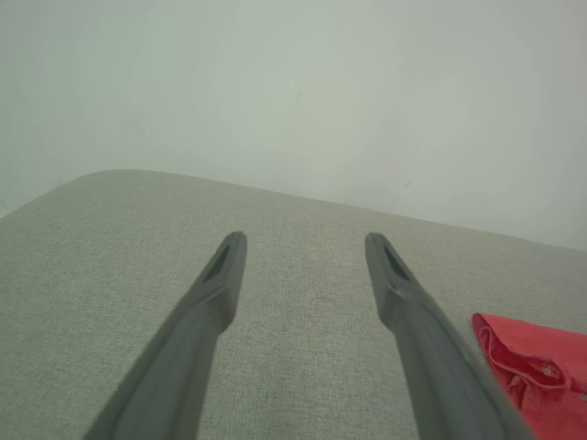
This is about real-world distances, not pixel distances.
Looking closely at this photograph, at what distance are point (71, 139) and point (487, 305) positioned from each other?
0.81 meters

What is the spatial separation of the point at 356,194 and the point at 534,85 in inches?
15.71

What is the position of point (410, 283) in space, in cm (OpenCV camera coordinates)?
(3.3, 1.8, 8.3)

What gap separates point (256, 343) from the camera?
0.22 m

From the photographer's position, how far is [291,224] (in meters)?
0.38

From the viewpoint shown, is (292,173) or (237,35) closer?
(237,35)

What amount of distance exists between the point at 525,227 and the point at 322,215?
1.922 ft

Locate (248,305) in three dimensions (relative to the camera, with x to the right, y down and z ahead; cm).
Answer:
(-3.8, 7.3, 24.9)

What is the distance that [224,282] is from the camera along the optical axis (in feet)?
0.27

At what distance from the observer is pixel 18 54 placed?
56.2cm

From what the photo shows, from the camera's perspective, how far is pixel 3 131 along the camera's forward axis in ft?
2.07

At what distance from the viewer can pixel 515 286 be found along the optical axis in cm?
34.0

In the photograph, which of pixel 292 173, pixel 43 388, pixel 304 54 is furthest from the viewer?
pixel 292 173

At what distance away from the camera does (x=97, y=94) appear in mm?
594

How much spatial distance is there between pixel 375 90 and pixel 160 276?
51.5cm

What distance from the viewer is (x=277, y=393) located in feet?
0.63

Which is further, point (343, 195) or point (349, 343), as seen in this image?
point (343, 195)

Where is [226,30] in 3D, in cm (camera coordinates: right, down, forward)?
(-12.1, -34.4, 54.0)

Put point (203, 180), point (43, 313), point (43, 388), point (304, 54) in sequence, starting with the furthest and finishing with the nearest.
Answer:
point (304, 54), point (203, 180), point (43, 313), point (43, 388)

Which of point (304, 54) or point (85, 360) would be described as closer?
point (85, 360)

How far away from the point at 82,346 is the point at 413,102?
2.062ft

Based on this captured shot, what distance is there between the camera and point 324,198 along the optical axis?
2.229 feet

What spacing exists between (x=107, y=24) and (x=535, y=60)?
79.7 centimetres
